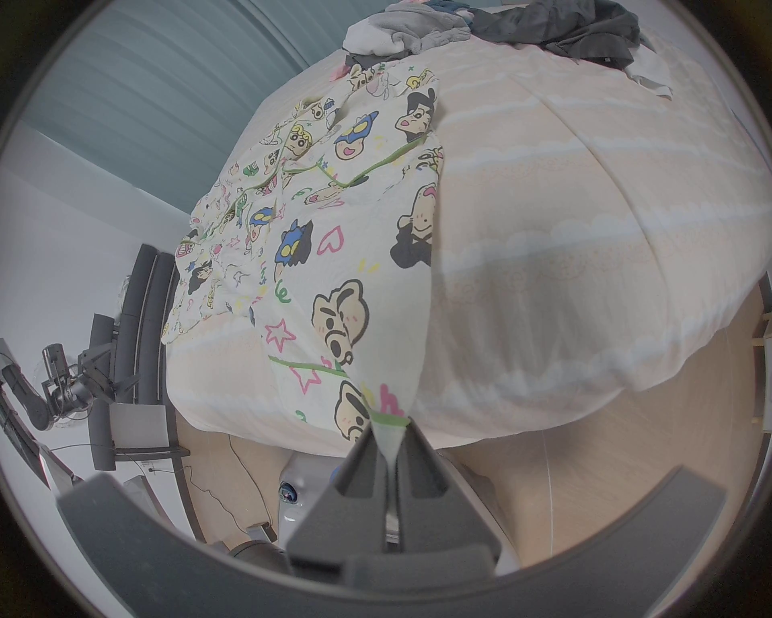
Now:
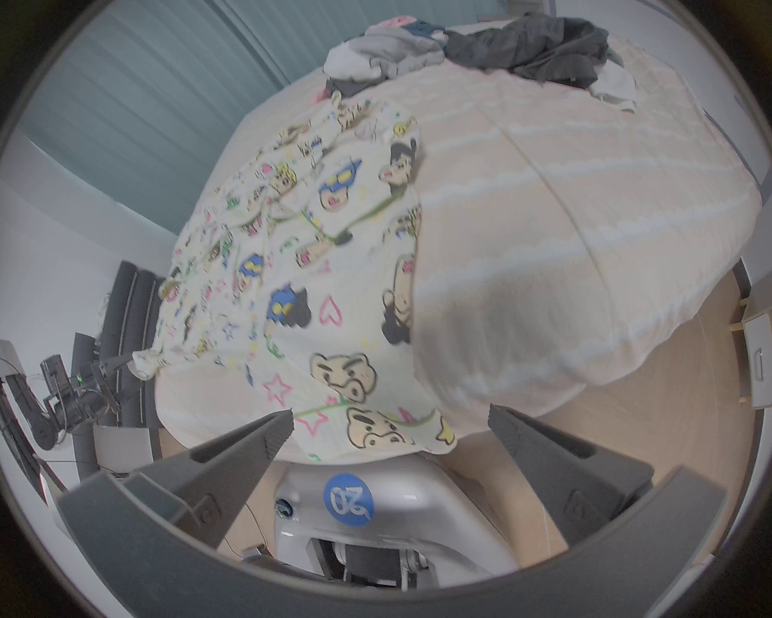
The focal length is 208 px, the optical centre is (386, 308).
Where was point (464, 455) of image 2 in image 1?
[477, 451]
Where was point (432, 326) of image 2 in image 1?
[463, 309]
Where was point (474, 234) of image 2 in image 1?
[516, 202]
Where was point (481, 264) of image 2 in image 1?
[525, 237]
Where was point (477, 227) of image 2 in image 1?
[519, 194]
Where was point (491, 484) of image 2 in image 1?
[500, 482]
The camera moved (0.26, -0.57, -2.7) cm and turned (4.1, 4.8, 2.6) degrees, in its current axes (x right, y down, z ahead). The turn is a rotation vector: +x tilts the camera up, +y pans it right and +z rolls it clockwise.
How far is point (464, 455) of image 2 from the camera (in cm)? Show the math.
In image 1: (477, 451)
Lens distortion: too large to triangulate
Depth ≈ 44.3 cm
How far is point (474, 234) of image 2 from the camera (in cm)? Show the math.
In image 1: (516, 202)
Lens distortion: too large to triangulate
Depth ≈ 14.8 cm
